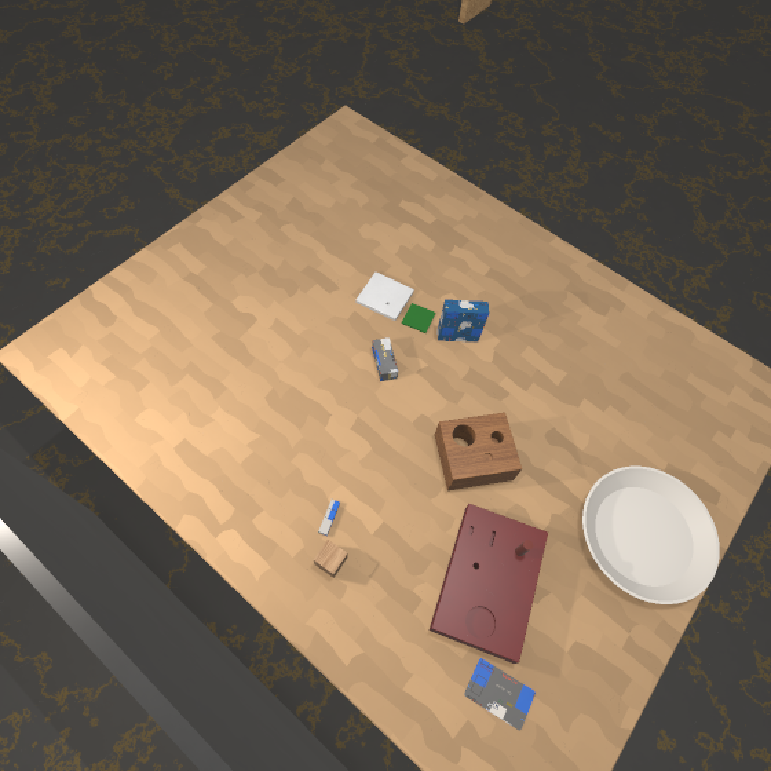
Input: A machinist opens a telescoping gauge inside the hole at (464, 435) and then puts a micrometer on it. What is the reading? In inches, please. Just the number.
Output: 1.5
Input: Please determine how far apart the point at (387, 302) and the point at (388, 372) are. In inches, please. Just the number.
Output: 6.4
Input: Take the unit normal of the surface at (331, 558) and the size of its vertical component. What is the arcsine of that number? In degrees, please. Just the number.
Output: 89
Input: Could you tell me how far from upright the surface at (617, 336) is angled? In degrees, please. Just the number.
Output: 90
